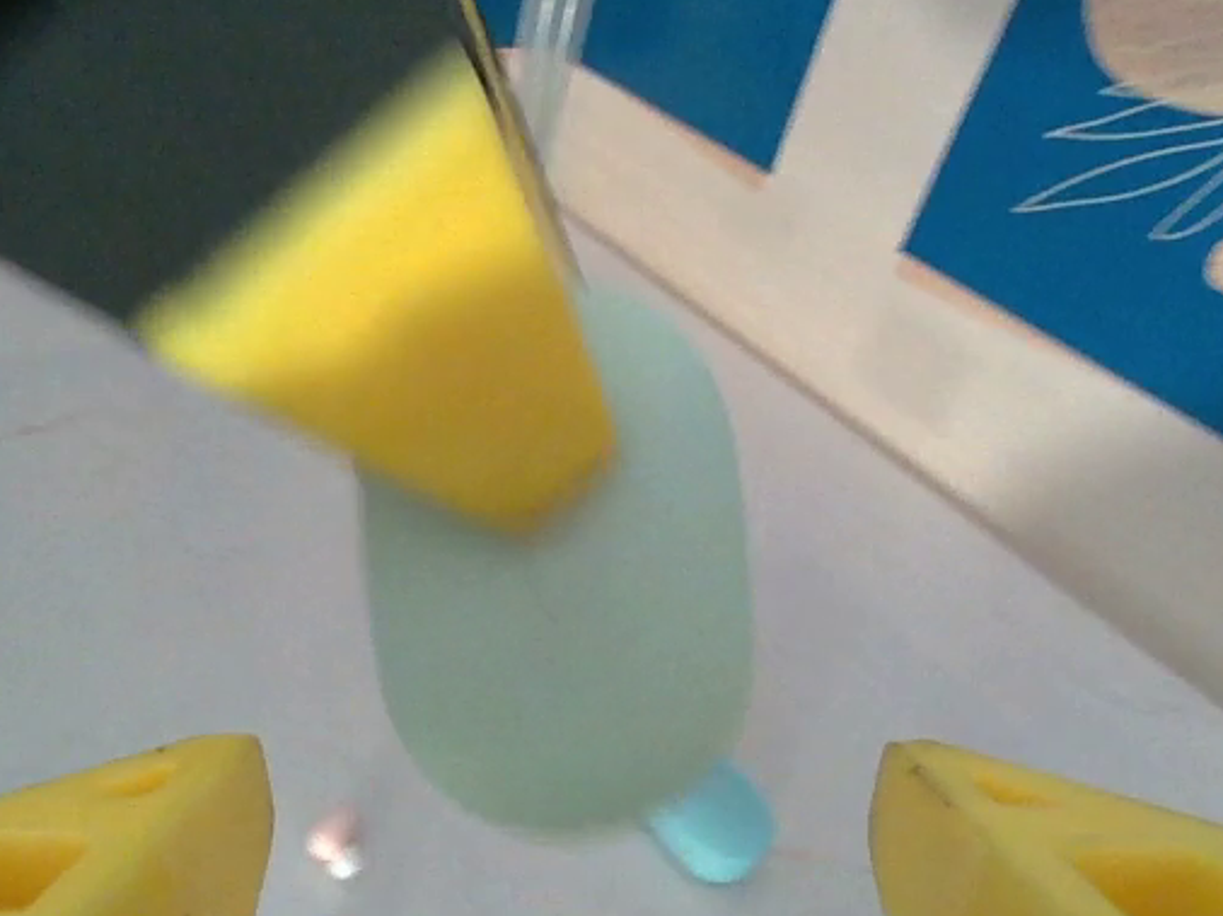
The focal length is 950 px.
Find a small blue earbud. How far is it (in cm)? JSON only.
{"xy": [714, 830], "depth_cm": 37.8}
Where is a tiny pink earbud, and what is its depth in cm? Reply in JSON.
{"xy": [334, 844], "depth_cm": 35.5}
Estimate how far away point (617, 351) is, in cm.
10.0
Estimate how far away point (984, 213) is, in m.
0.610
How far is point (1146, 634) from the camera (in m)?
0.586
